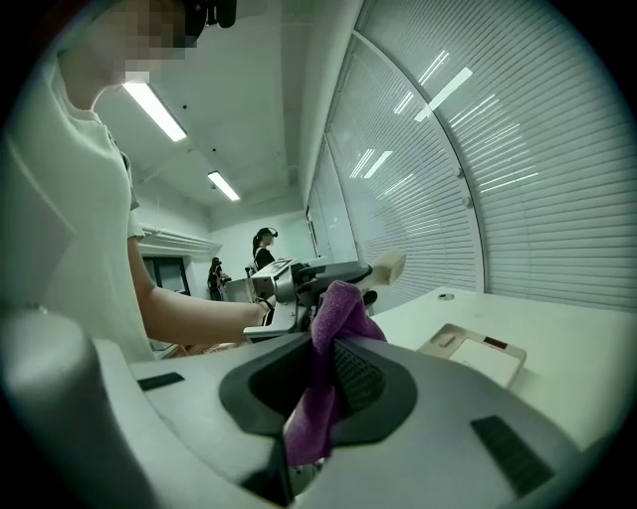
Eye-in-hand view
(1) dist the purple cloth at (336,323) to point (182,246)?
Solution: approx. 4.19 m
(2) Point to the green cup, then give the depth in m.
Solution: This photo doesn't show any green cup.
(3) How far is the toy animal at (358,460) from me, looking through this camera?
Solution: I don't see any toy animal in this image.
